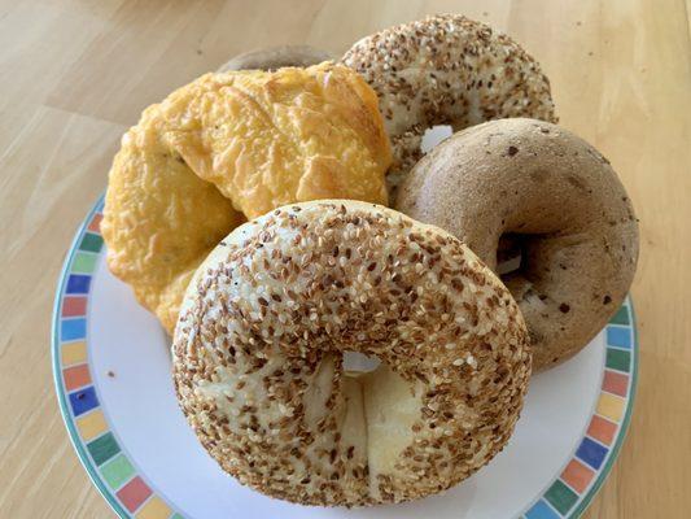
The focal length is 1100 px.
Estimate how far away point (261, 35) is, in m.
0.56
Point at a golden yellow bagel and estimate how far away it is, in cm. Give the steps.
Location: (235, 168)
Endpoints: (105, 240), (370, 90)
Span in pixels = sqrt((370 - 105)**2 + (240 - 90)**2) = 305 px
Real span ~ 10.8 cm
Distance = focal length * real span / span in pixels = 1100 * 10.8 / 305 = 39.0 cm
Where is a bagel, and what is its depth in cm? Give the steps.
Location: (305, 340)
Endpoints: (175, 335), (528, 379)
Span in pixels = sqrt((528 - 175)**2 + (379 - 335)**2) = 356 px
Real span ~ 11.4 cm
Distance = focal length * real span / span in pixels = 1100 * 11.4 / 356 = 35.2 cm
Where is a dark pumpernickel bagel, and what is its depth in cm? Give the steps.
Location: (536, 217)
Endpoints: (455, 136), (613, 310)
Span in pixels = sqrt((613 - 455)**2 + (310 - 136)**2) = 235 px
Real span ~ 8.4 cm
Distance = focal length * real span / span in pixels = 1100 * 8.4 / 235 = 39.3 cm
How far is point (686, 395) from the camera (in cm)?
42.3
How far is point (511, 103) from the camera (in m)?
0.43
